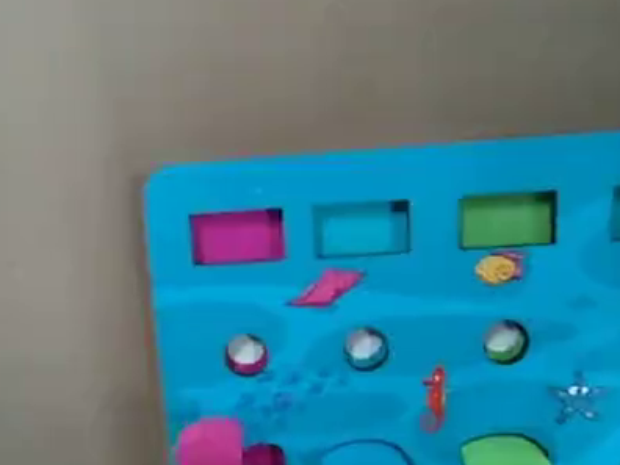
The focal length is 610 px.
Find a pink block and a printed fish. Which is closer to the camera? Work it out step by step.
Pink block: at (210, 443), depth: about 14.3 cm
Printed fish: at (498, 268), depth: about 16.9 cm
Depths: 14.3 < 16.9
Closer to the camera: pink block
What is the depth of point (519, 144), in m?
0.161
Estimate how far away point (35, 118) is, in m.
0.171
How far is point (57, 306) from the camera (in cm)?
18.2
